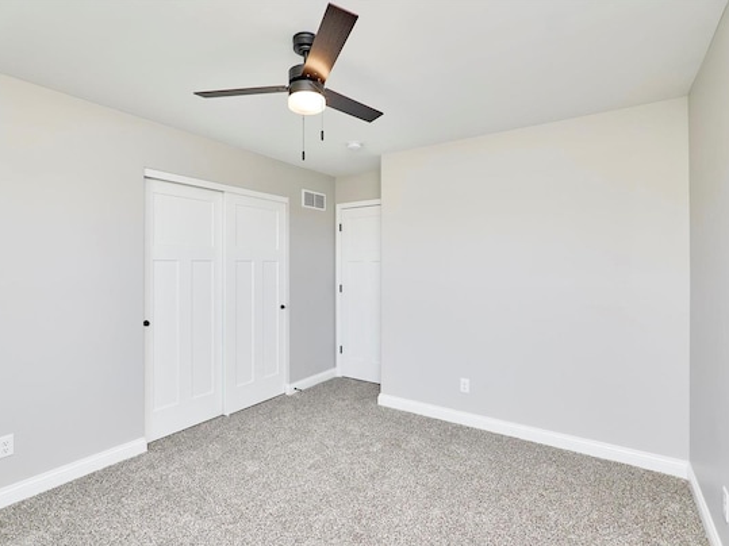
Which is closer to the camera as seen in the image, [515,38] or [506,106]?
[515,38]

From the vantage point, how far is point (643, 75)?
2214 mm

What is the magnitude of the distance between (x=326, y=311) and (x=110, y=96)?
2.89 metres

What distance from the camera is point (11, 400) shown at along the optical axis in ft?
7.15

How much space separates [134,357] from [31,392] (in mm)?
610

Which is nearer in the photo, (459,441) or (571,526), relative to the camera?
(571,526)

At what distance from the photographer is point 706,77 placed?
2016 millimetres

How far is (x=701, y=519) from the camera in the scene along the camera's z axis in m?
2.04

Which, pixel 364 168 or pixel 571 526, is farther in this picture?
pixel 364 168

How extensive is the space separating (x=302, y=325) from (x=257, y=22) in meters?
3.04

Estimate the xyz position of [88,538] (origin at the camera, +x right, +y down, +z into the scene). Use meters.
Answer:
(-1.37, 1.32, 1.89)

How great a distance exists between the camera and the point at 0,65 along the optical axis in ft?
6.73

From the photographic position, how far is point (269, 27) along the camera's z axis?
1.77 metres

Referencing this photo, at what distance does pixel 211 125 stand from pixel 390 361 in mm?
2569

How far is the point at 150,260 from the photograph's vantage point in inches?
115

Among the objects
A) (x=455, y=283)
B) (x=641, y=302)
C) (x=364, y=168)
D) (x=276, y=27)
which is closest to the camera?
(x=276, y=27)

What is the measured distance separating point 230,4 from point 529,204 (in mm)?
2408

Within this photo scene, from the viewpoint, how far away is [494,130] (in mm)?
3096

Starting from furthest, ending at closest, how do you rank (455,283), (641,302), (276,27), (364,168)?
1. (364,168)
2. (455,283)
3. (641,302)
4. (276,27)

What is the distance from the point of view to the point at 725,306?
1758 mm

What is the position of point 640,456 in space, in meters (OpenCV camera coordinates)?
(1.84, 1.23, 2.61)

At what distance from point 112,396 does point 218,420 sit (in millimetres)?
930

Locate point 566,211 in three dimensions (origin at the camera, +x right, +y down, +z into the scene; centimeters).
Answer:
(149, -46, 288)
